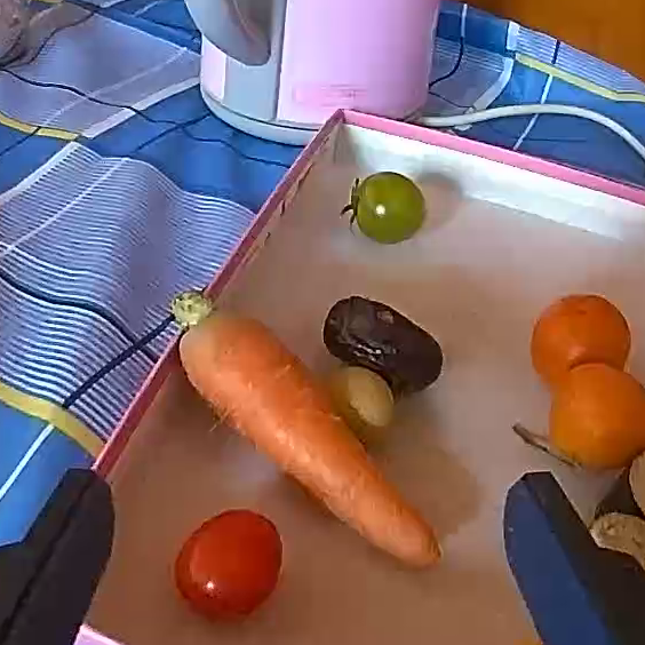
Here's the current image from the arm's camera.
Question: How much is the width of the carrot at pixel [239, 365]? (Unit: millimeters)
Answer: Looks like 23 mm.

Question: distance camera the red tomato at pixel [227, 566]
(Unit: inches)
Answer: The camera is 6 in from the red tomato at pixel [227, 566].

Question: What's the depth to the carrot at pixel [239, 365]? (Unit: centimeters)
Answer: It's 20 cm away.

